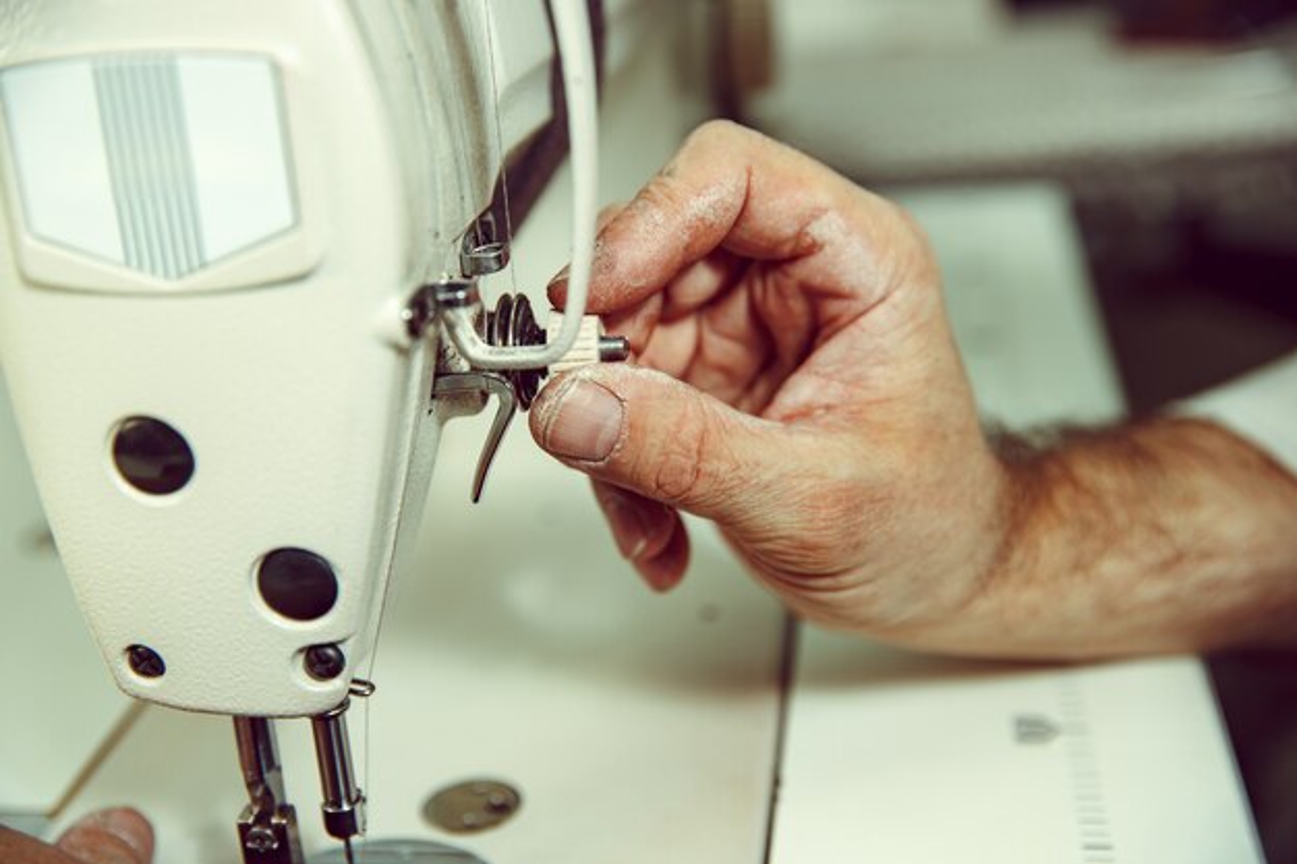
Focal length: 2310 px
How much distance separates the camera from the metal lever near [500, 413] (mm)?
~567 mm

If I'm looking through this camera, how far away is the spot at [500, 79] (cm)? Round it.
~57 cm

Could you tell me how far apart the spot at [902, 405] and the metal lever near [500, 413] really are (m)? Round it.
~0.14 m

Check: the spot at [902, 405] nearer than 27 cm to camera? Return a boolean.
false

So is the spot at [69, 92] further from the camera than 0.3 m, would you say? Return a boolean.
true

